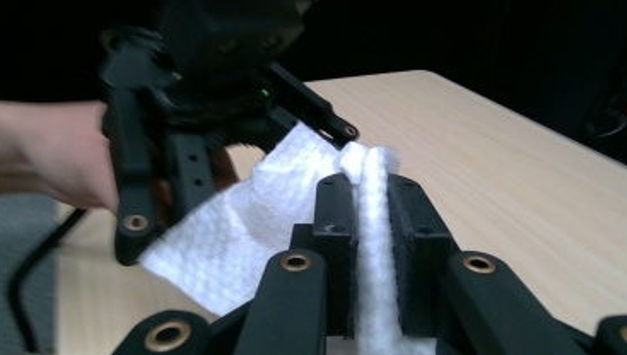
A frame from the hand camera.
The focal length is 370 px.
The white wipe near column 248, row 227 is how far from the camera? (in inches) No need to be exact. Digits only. 4
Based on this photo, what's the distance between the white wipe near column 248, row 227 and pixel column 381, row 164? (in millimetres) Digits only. 44
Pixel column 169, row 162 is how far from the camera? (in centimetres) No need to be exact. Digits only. 13
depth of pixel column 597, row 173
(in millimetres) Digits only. 439
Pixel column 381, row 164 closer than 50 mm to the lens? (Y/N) N
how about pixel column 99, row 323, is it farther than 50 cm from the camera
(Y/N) N
